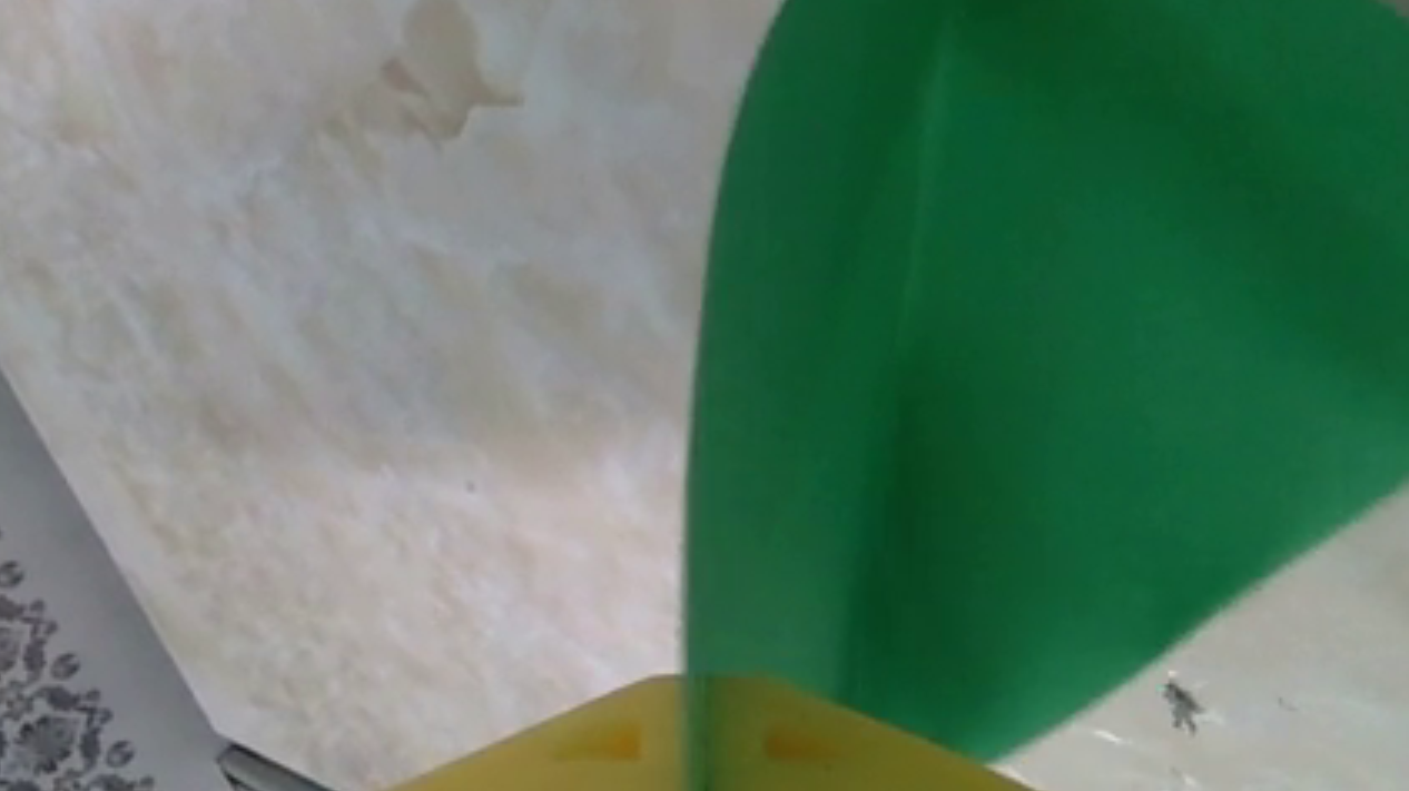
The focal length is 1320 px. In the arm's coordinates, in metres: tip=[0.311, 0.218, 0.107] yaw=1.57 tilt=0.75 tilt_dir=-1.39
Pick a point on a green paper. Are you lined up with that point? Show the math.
Green paper: pixel (1126, 248)
Where the gripper would land if lowered vertically: (1232, 247)
Offset right in the image ≈ -0.011 m
Offset up in the image ≈ -0.004 m
Image right, in the arm's axes = (cos(yaw), sin(yaw)) = (cos(1.57), sin(1.57)) = (0.001, 1.000)
Image up, in the arm's axes = (-sin(yaw), cos(yaw)) = (-1.000, 0.001)
Move = offset right × image right + offset up × image up = -0.011 × (0.001, 1.000) + (-0.004) × (-1.000, 0.001) = (0.004, -0.011) m
Target = tip + move = (0.311, 0.218) + (0.004, -0.011) = (0.315, 0.207) m
Length of the move = √(0.004² + (-0.011)²) = 0.012 m
Lined up (within 0.02 m)? 0.012 < 0.02, so yes
